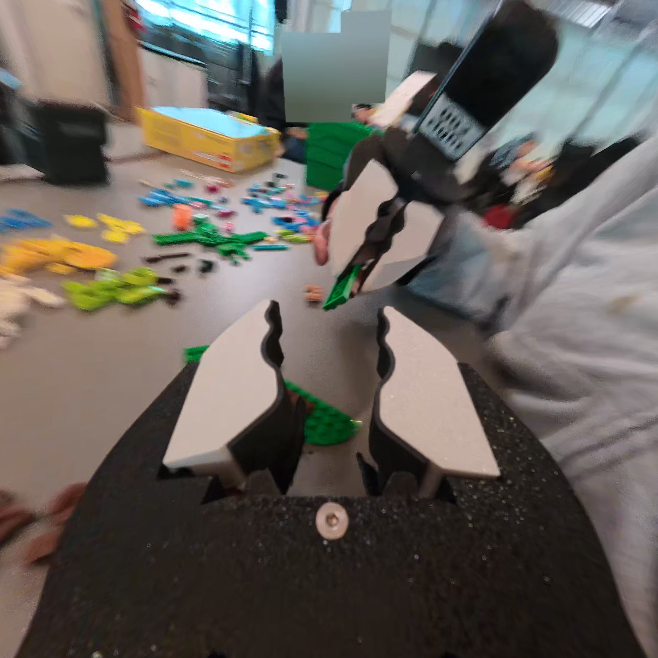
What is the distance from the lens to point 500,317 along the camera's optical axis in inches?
13.13

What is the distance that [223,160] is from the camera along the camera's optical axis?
54.3cm

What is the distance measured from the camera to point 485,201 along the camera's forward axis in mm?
3828

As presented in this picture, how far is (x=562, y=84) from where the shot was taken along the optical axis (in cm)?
441.8

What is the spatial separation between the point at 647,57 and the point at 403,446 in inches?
286.88

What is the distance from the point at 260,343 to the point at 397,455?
0.188 feet

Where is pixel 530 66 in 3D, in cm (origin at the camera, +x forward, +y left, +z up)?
(14.8, -10.8, 14.1)

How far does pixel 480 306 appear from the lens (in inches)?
13.21

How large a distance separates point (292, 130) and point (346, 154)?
1333 mm

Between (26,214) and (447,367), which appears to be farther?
(26,214)

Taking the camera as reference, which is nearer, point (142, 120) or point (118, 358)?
point (118, 358)

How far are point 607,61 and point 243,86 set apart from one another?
19.611 feet

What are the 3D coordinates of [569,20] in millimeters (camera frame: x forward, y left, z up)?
(4034, -3518, 4515)

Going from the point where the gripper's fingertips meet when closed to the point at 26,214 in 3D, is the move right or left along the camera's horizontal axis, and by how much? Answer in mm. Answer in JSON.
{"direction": "left", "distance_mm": 306}

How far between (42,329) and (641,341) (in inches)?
14.40

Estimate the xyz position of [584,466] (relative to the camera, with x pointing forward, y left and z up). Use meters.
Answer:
(0.150, -0.139, -0.075)

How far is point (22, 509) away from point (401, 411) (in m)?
0.168

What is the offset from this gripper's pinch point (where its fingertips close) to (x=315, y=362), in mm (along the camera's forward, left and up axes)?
(82, 12, -37)

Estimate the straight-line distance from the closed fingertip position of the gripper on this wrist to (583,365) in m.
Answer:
0.160

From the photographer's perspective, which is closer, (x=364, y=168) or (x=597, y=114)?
(x=364, y=168)

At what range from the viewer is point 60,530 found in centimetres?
11.8

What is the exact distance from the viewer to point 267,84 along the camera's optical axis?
5.441 feet

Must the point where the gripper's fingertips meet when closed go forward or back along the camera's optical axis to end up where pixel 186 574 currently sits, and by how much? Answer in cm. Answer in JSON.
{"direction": "back", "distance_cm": 10.0}

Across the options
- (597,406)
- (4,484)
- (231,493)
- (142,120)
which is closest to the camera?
(231,493)

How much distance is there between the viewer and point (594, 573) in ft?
0.154

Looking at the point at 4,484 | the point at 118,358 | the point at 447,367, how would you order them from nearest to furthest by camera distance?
1. the point at 447,367
2. the point at 4,484
3. the point at 118,358

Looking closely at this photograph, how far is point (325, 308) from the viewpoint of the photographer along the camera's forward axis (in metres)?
0.148
